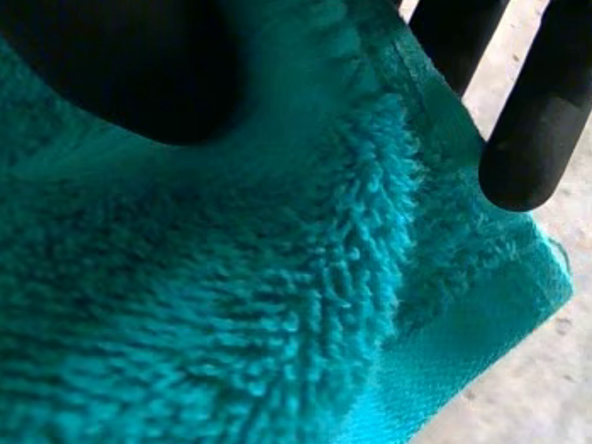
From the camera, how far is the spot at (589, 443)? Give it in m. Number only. 0.670
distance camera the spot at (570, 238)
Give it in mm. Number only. 688
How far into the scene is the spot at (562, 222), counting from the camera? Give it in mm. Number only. 686
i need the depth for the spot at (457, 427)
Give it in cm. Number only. 61.4
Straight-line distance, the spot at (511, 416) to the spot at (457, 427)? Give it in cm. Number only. 6.3
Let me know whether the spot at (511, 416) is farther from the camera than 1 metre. no
